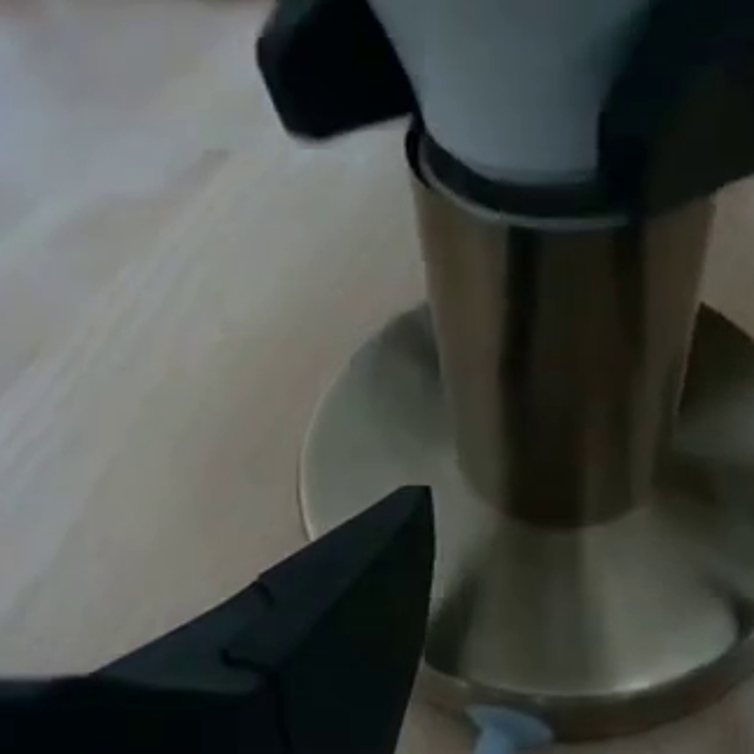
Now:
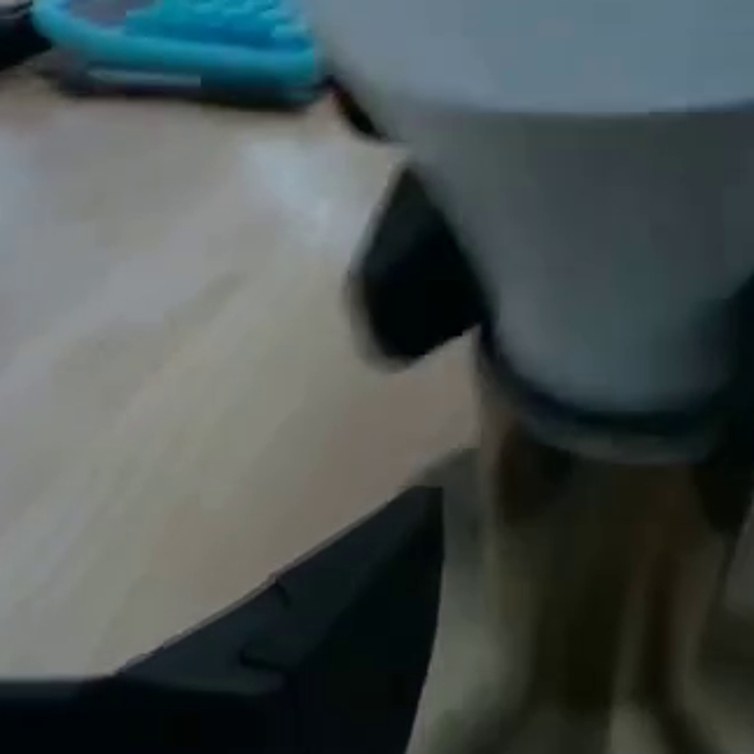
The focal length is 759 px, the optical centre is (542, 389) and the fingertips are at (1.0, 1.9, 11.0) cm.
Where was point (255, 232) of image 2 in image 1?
[242, 108]
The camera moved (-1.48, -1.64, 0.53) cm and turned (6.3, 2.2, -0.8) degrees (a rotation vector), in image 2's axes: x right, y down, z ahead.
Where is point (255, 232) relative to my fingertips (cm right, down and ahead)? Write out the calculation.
Same point in image 1: (242, 108)
Lens distortion: small
Corrected for the turn = (242, 108) rotated by (-6.3, -2.2, 0.8) degrees = (222, 192)
Shift in y = 192 − 232 = -40 px
Pixels from centre = 192 − 389 = -197 px
Depth = (focal length × move down − pixels from centre × move ahead) / shift = (759 × (-1.64) − (-197) × 0.53) / (-40) = (-1244.76 − (-104.41)) / (-40) = -1140.35 / (-40) = 28.5 cm
Right of the camera = (x − centre x) × depth / focal length = (255 − 542) × 28.5 / 759 = -10.8 cm
Down from the camera = (y − centre y) × depth / focal length = (232 − 389) × 28.5 / 759 = -5.9 cm
Offset = (right, down, depth) − fingertips = (-10.8, -5.9, 28.5) − (1.0, 1.9, 11.0) = (-11.8, -7.8, 17.5) cm
If I closed now, would that point be between the fingertips? no
